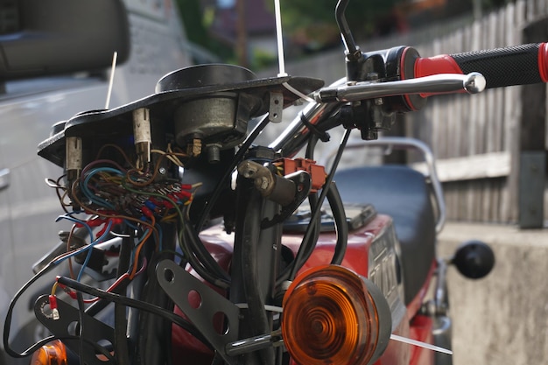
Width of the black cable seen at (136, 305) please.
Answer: 0.2 in
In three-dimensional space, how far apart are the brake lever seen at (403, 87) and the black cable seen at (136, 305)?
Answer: 12.5 in
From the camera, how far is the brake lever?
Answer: 33.8 in
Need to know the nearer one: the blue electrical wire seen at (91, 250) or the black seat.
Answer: the blue electrical wire
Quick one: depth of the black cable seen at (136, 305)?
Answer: 35.1 in
